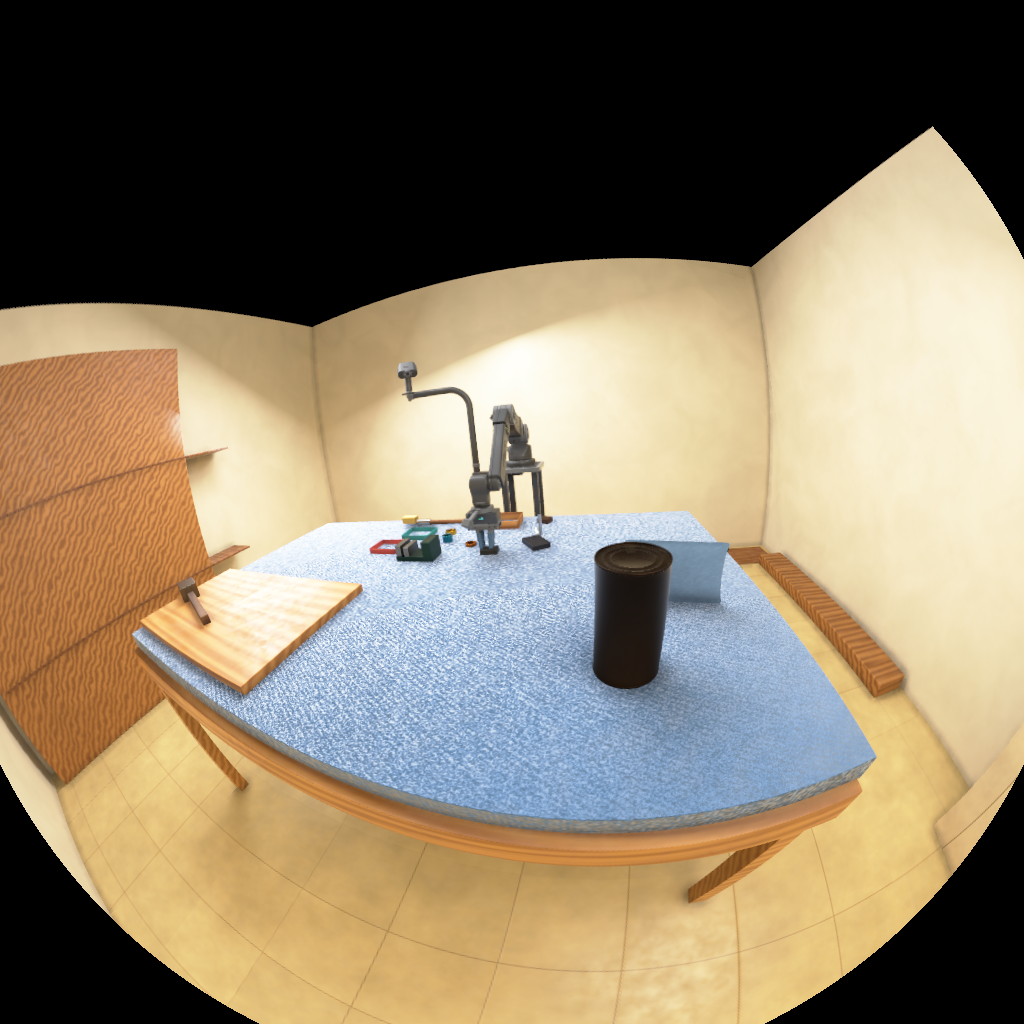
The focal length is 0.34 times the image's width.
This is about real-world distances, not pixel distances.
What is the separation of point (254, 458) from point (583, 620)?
2724mm

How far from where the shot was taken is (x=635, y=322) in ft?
7.11

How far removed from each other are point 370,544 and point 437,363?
1.87m

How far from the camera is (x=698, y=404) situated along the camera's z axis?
2242mm

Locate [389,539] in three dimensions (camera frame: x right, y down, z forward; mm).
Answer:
(-451, 101, 1210)

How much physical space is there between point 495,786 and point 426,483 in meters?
2.70

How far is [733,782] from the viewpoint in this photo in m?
0.25

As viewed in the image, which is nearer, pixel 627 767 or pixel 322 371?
pixel 627 767

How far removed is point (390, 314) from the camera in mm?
2495

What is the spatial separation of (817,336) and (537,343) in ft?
6.50

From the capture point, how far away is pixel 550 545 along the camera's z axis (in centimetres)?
104.4

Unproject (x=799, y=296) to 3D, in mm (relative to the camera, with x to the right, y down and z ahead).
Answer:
(1850, -1387, 1344)

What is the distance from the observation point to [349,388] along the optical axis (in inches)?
108.59

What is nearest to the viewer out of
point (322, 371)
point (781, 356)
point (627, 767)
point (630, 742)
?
point (627, 767)

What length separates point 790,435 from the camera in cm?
185.8

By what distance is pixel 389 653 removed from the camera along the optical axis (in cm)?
59.2

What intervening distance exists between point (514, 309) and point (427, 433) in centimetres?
122.2

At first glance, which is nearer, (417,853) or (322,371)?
(417,853)

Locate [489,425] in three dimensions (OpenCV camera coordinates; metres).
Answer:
(-0.175, -0.673, 2.617)

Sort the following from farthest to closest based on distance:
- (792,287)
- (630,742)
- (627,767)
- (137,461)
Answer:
(792,287), (137,461), (630,742), (627,767)

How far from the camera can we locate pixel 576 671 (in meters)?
0.51

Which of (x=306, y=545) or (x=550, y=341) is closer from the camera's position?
(x=306, y=545)

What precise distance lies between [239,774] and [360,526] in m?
1.25
